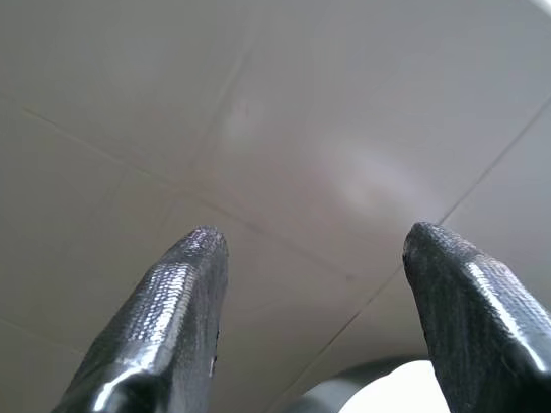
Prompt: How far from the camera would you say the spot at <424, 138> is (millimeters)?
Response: 310 millimeters

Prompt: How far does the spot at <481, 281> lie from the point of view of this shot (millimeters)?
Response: 69 millimeters

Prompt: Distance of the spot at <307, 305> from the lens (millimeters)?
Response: 400 millimeters

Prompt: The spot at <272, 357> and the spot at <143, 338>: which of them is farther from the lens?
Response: The spot at <272, 357>

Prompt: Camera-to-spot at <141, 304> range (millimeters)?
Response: 66 millimeters

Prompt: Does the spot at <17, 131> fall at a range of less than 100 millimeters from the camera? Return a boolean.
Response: False

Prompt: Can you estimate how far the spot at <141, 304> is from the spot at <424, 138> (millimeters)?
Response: 286 millimeters

